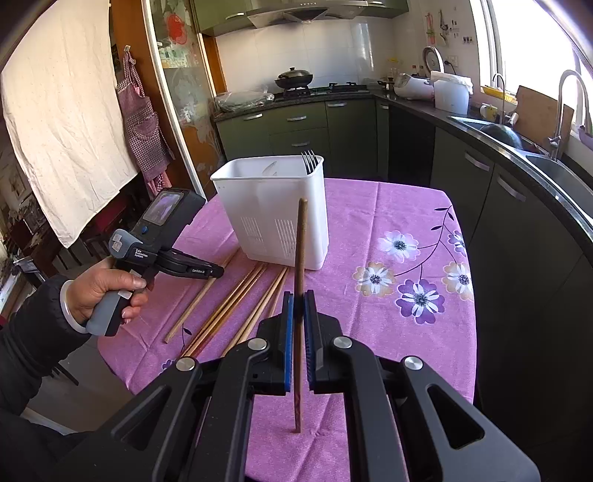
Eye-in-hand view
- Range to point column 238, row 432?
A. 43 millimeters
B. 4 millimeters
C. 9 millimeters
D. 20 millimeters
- A. 43 millimeters
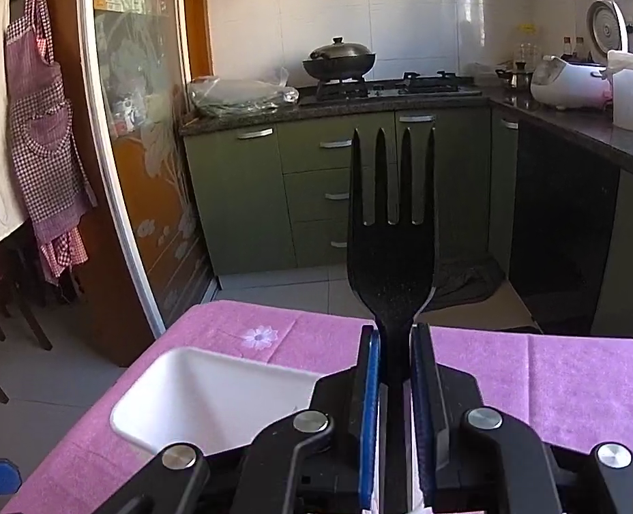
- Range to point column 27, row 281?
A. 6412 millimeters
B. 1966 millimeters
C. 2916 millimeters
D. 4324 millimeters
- B. 1966 millimeters
